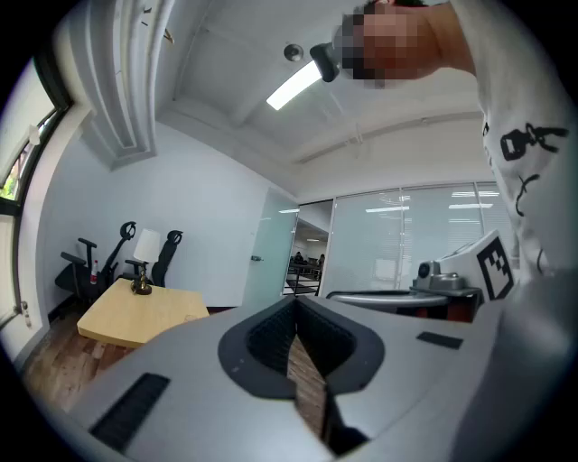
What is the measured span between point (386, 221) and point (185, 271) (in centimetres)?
280.2

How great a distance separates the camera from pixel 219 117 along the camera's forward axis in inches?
72.02

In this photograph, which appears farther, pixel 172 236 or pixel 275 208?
pixel 275 208

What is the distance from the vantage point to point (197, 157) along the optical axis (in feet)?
5.33

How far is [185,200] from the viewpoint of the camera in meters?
1.55

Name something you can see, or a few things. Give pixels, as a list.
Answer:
- table (135,310)

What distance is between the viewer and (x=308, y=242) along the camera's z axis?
10.509 feet

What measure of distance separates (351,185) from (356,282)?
1.58 metres

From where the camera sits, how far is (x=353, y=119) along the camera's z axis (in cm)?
173.3

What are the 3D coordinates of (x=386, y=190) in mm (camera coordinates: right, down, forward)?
(1400, -585, 1721)

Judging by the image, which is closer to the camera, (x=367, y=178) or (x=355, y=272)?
(x=355, y=272)

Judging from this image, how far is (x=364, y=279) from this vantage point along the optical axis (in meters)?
1.63

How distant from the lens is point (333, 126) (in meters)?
2.05

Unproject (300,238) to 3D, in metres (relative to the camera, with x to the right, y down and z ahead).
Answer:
(0.219, 0.184, 3.058)

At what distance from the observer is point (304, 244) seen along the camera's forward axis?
312.3cm

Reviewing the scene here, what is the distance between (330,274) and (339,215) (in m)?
0.97

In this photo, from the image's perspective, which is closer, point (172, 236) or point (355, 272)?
point (172, 236)

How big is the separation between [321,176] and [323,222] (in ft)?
3.42
